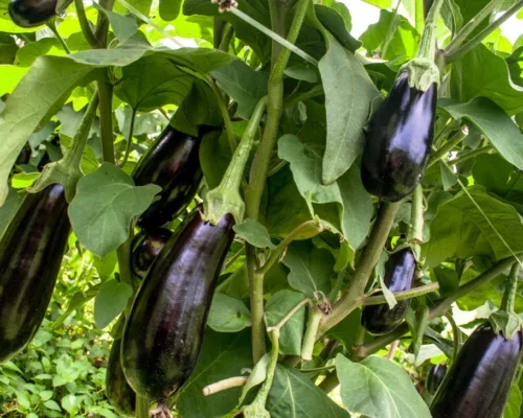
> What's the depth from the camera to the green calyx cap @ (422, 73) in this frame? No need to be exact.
91 cm.
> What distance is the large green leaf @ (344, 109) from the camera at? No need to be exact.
89 cm.
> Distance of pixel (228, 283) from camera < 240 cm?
Yes.
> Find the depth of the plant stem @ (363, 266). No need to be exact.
102 cm.
